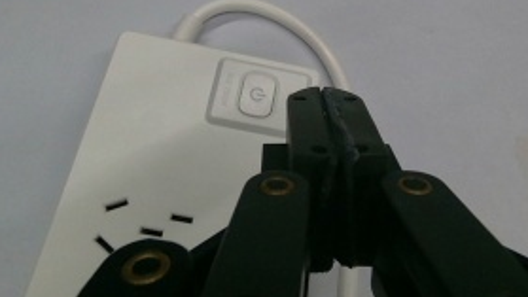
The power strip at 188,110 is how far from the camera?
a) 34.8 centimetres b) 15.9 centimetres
b

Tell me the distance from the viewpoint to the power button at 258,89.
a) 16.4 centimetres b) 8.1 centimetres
a

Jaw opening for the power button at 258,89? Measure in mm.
13 millimetres.

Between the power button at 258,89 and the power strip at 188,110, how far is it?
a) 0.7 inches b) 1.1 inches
b

